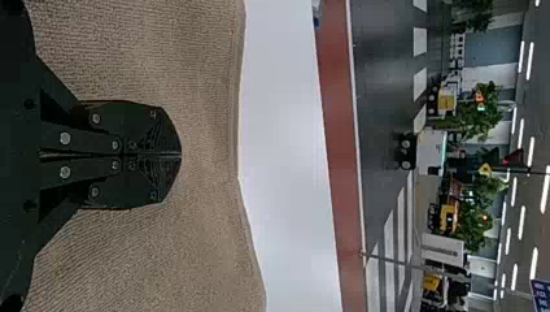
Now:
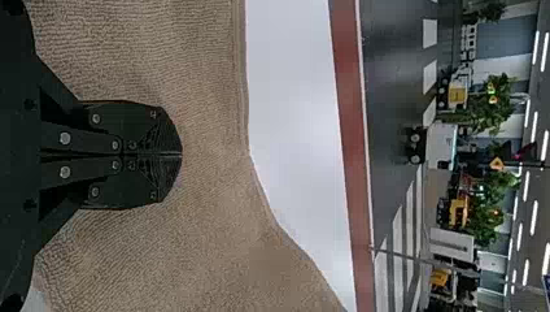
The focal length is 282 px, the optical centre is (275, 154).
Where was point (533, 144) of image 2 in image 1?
[520, 151]
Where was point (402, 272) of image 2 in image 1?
[394, 277]
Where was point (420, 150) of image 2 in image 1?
[411, 155]
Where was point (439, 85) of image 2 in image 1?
[429, 92]
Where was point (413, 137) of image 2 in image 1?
[403, 143]
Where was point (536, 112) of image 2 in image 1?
[522, 119]
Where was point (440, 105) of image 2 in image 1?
[430, 112]
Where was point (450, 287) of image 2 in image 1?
[441, 292]
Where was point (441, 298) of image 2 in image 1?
[433, 303]
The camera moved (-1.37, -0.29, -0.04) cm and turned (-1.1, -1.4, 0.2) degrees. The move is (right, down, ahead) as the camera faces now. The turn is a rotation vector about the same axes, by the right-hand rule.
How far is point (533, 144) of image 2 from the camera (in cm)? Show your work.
Same point in image 1: (520, 151)
Lens distortion: small
Without the rotation = (520, 151) rotated by (1.1, 1.4, -0.2) degrees = (532, 145)
Parallax in x = 532 - 533 = -1 px, too small to triangulate
Depth ~ 509.8 cm
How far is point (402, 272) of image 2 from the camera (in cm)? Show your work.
Same point in image 1: (394, 277)
Lens distortion: small
Without the rotation = (394, 277) rotated by (1.1, 1.4, -0.2) degrees = (402, 271)
Parallax in y = 271 - 272 = -1 px, too small to triangulate
Depth ~ 515.8 cm
